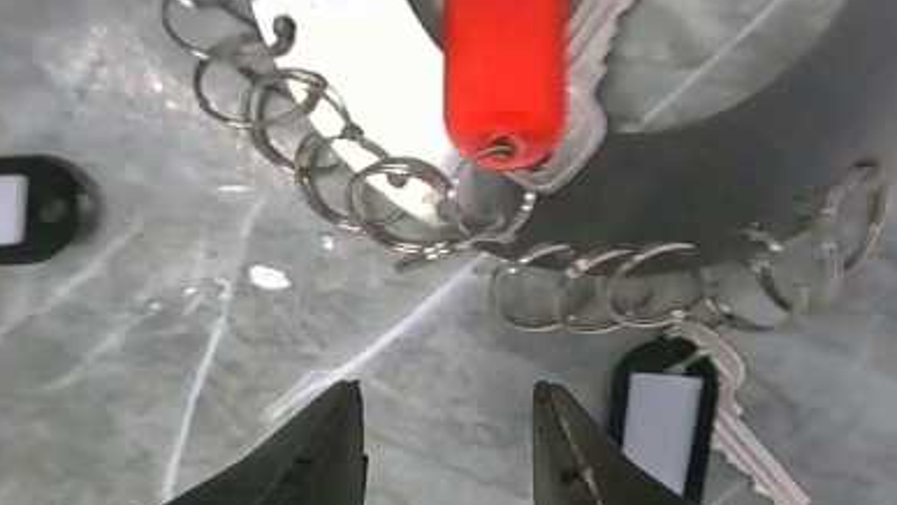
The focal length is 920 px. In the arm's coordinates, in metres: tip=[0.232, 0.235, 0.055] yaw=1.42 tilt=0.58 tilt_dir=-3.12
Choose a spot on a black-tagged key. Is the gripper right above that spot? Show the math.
Black-tagged key: pixel (661, 432)
Going straight down, the gripper lands at: (475, 319)
Error right in the image ≈ 0.040 m
Error up in the image ≈ -0.023 m
Image right, in the arm's axes = (cos(yaw), sin(yaw)) = (cos(1.42), sin(1.42)) = (0.150, 0.989)
Image up, in the arm's axes = (-sin(yaw), cos(yaw)) = (-0.989, 0.150)
Move = error right × image right + error up × image up = 0.040 × (0.150, 0.989) + (-0.023) × (-0.989, 0.150) = (0.029, 0.036) m
New position = tip + move = (0.232, 0.235) + (0.029, 0.036) = (0.261, 0.271) m
Distance to move = √(0.029² + 0.036²) = 0.046 m
Lined up (within 0.02 m)? 0.046 ≥ 0.02, so no
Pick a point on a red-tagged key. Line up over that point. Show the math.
Red-tagged key: pixel (508, 19)
Going straight down, the gripper lands at: (475, 319)
Error right in the image ≈ 0.008 m
Error up in the image ≈ 0.060 m
Image right, in the arm's axes = (cos(yaw), sin(yaw)) = (cos(1.42), sin(1.42)) = (0.150, 0.989)
Image up, in the arm's axes = (-sin(yaw), cos(yaw)) = (-0.989, 0.150)
Move = error right × image right + error up × image up = 0.008 × (0.150, 0.989) + 0.060 × (-0.989, 0.150) = (-0.058, 0.017) m
New position = tip + move = (0.232, 0.235) + (-0.058, 0.017) = (0.174, 0.252) m
Distance to move = √((-0.058)² + 0.017²) = 0.060 m
Lined up already (within 0.02 m)? 0.060 ≥ 0.02, so no
